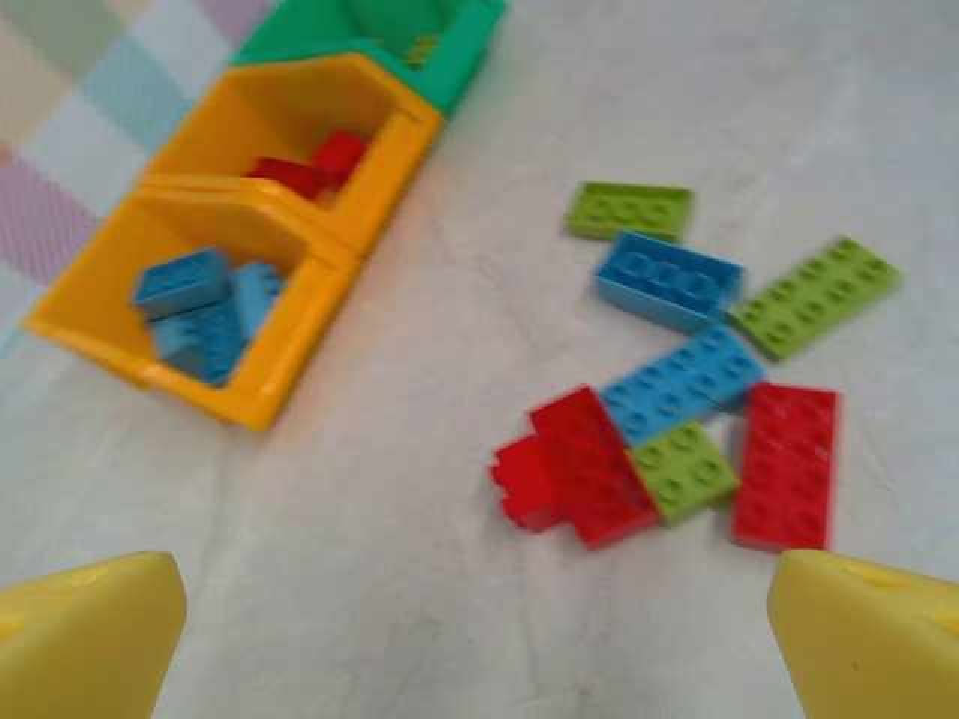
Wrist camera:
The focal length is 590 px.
* **the small green brick at x=841, y=280 depth from viewpoint:** 25.5 cm
* **the blue brick at x=667, y=283 - width:** 3.7 cm
* **object length the blue brick at x=667, y=283:** 6.5 cm
